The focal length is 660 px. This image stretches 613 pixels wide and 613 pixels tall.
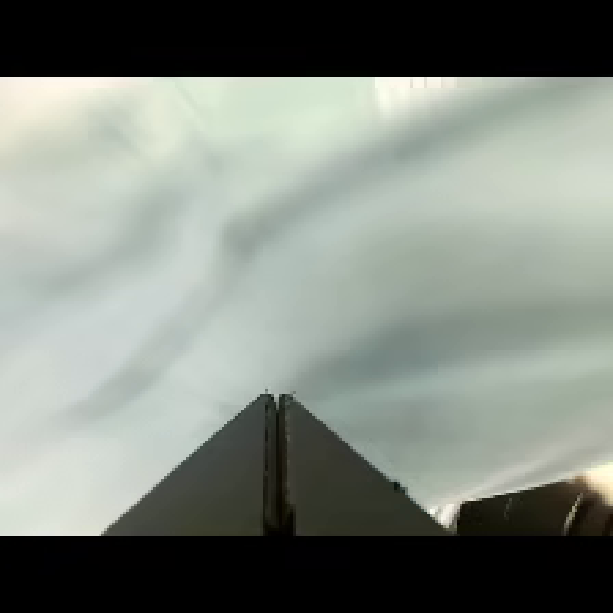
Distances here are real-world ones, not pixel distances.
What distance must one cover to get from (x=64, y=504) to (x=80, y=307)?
79mm

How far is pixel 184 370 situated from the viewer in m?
0.293

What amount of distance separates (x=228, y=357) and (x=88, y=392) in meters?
0.070

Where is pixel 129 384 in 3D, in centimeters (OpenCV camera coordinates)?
(-6.5, 2.8, 27.6)

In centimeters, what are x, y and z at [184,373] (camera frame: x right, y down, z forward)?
(-4.5, 2.5, 29.3)

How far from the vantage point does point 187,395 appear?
0.296 meters

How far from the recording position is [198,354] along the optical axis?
0.975 feet

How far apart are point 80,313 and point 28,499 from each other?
7.4cm

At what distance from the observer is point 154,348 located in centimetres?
28.1

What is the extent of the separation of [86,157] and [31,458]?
0.380 ft

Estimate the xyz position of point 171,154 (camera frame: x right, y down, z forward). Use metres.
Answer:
(-0.048, -0.068, 0.273)

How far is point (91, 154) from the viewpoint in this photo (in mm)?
249

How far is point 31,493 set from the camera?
25.1 cm

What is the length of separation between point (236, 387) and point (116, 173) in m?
0.115

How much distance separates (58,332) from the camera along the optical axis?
250mm

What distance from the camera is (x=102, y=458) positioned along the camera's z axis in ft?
0.894

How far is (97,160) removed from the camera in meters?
0.251

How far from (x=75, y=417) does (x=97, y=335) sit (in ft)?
0.110
